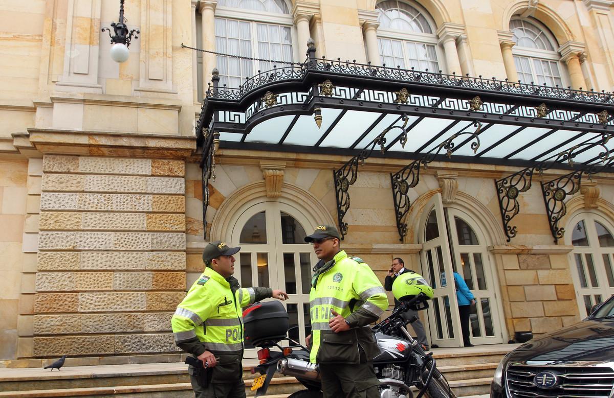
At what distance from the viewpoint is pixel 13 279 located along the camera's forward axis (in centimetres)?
923

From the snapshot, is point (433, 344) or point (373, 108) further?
point (433, 344)

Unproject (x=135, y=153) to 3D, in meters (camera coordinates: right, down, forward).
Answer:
(-3.16, -0.84, 9.88)

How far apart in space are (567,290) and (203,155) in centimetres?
867

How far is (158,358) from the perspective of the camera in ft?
29.3

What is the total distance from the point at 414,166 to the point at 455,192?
4.38 feet

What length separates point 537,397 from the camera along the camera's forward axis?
4.45m

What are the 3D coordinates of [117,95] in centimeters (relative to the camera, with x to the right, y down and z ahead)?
(-362, -198, 1023)

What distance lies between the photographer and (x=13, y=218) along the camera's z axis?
952 centimetres

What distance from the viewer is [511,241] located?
12.2 meters

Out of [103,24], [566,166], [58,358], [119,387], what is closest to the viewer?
[119,387]

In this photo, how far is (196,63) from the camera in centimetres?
1137

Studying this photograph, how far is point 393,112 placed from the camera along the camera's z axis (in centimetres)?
927

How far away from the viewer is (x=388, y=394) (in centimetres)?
492

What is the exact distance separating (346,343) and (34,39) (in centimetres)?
937

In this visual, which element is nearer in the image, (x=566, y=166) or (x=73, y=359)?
(x=73, y=359)

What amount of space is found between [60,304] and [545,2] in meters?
14.2

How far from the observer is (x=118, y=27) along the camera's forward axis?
386 inches

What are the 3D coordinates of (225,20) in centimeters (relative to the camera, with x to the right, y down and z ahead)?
(-184, -406, 1218)

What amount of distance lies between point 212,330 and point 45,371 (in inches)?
164

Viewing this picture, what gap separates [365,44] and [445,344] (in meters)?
7.08

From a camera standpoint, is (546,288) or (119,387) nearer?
(119,387)

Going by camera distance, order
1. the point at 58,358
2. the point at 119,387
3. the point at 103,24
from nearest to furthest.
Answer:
the point at 119,387
the point at 58,358
the point at 103,24
